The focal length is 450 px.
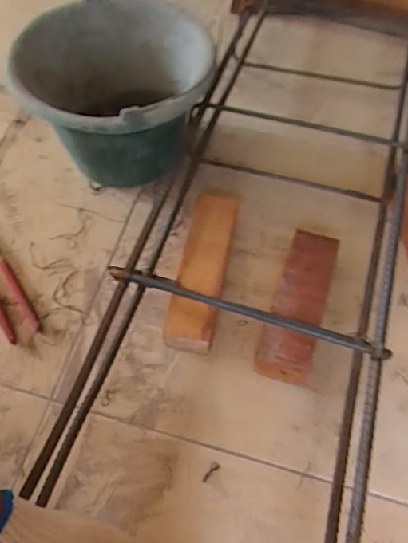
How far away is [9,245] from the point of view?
2.076 ft

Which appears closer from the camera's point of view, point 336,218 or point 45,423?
point 45,423

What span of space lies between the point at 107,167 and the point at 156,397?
334 millimetres

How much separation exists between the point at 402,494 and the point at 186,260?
364mm

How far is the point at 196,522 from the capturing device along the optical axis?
45.9 centimetres

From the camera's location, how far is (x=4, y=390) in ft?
1.72

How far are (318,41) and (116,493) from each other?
3.085 ft

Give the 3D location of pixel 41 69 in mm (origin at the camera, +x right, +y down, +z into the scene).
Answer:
(-233, -287, 647)

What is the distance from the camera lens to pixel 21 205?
67.7 centimetres

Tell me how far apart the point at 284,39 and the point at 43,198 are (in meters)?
0.61

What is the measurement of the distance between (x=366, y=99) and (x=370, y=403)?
60.2 centimetres

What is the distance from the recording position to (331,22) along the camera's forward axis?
101.6cm

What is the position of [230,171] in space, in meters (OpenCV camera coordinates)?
(0.039, -0.154, 0.712)

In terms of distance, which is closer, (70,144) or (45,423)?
(45,423)

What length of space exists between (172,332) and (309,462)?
0.21m

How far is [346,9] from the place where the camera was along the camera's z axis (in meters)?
1.01

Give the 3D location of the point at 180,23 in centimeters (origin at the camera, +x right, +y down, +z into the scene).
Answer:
(-3.7, -36.3, 68.2)

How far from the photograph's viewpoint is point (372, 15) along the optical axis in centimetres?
101.6

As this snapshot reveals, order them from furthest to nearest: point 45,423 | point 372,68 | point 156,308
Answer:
point 372,68 > point 156,308 > point 45,423

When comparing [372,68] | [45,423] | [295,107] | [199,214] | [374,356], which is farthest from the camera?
[372,68]

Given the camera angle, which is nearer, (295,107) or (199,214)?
(199,214)

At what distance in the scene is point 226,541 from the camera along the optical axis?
0.45 m

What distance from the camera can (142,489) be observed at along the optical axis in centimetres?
47.1
